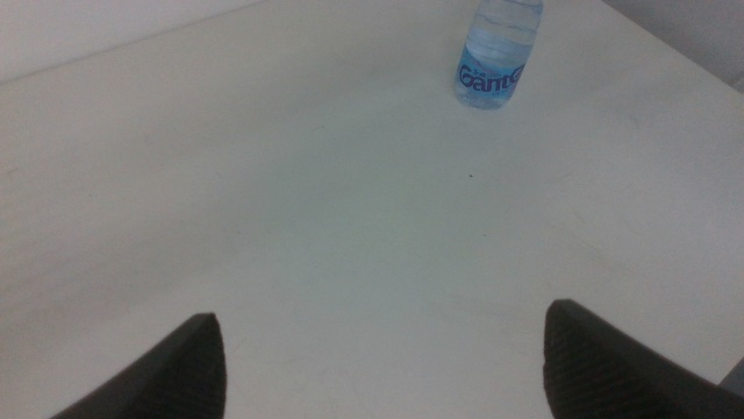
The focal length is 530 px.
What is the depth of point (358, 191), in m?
0.486
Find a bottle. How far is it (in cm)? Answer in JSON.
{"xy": [500, 41], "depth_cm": 49.1}
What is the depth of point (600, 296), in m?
0.439
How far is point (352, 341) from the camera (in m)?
0.398
